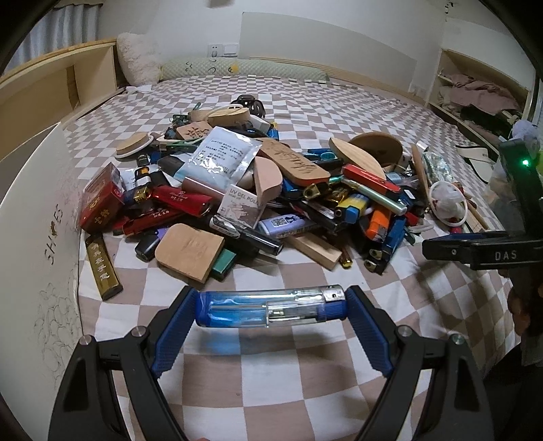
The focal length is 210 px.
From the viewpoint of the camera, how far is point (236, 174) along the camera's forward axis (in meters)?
0.22

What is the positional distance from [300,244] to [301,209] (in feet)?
0.11

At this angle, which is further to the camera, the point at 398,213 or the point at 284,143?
the point at 284,143

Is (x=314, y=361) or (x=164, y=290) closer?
(x=314, y=361)

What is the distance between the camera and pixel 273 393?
10.6cm

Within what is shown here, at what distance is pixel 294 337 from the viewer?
0.449 feet

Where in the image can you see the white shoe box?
(30, 217)

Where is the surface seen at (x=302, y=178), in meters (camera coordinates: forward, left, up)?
(0.193, -0.032, 0.052)

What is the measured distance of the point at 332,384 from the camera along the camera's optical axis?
0.11 metres

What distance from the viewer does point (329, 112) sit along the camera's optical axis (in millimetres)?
506

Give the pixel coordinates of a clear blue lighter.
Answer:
[268,305]

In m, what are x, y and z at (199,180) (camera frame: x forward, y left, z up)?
(0.196, 0.070, 0.052)

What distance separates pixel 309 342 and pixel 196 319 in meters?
0.08

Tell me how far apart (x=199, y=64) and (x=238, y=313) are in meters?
1.15

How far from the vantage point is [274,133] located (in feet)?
1.19

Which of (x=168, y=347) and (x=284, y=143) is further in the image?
(x=284, y=143)

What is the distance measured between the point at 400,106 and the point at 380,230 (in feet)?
3.65

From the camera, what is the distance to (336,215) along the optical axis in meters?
0.17

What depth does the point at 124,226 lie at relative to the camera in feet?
0.57
